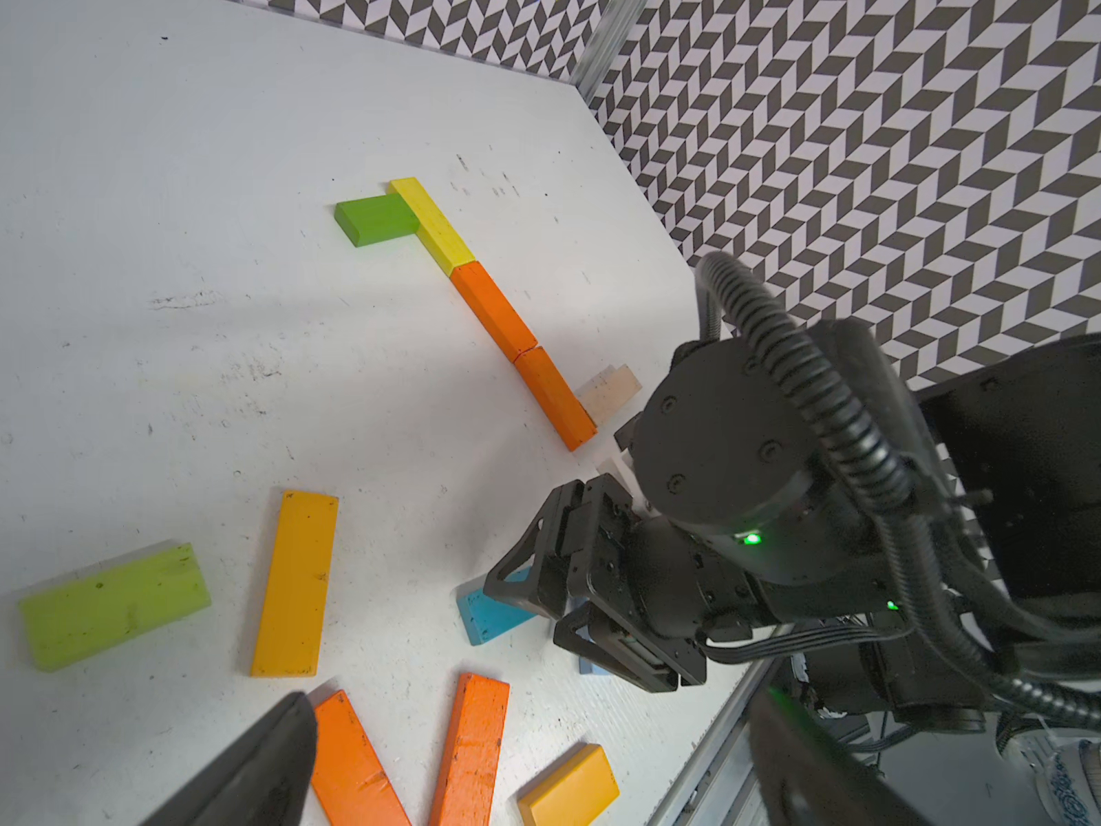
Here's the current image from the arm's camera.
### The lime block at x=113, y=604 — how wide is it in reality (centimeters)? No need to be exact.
Around 3 cm, I'd say.

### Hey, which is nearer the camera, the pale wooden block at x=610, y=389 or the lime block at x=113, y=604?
The lime block is closer.

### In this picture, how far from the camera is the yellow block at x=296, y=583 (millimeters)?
243 mm from the camera.

